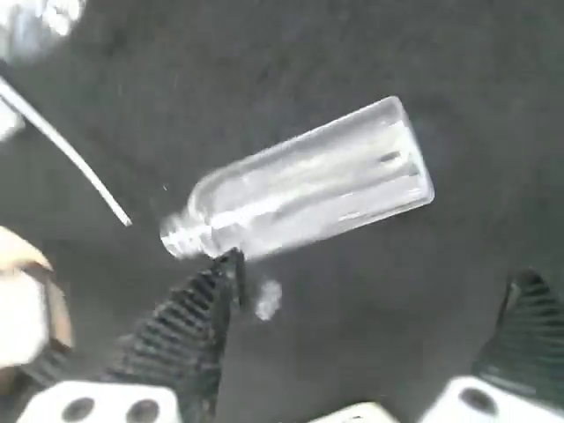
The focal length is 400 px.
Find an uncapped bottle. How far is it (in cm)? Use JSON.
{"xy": [300, 180], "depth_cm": 18.6}
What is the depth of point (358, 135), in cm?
17.4
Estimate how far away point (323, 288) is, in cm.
21.3
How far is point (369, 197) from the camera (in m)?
0.19
